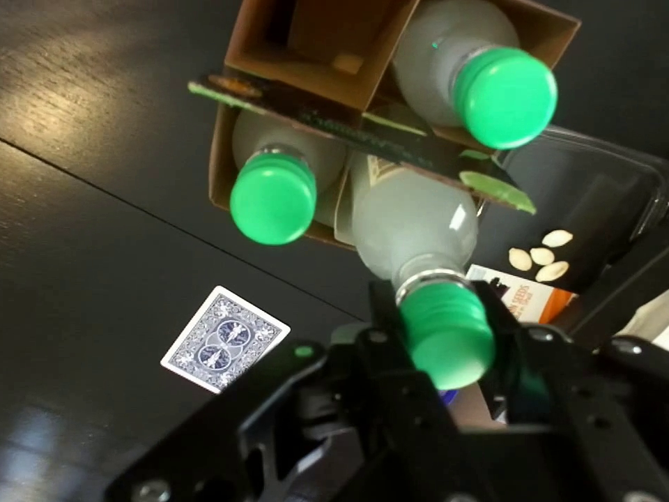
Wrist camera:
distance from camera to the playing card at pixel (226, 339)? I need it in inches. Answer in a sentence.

From the lens, the playing card at pixel (226, 339) is about 14.8 inches away.

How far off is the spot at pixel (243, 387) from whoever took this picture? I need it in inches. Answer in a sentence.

From the lens, the spot at pixel (243, 387) is about 4.2 inches away.

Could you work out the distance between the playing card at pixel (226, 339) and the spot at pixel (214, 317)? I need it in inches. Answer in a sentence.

Going straight from the playing card at pixel (226, 339) to the spot at pixel (214, 317) covers 0.8 inches.

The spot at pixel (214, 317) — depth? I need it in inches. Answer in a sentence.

The depth of the spot at pixel (214, 317) is 14.5 inches.

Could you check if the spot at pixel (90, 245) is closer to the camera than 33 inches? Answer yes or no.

yes

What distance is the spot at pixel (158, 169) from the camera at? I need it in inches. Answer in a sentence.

From the lens, the spot at pixel (158, 169) is about 12.5 inches away.

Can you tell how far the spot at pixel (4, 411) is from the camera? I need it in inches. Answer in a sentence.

The depth of the spot at pixel (4, 411) is 16.2 inches.

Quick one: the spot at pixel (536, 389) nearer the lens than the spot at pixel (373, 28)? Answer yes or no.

yes

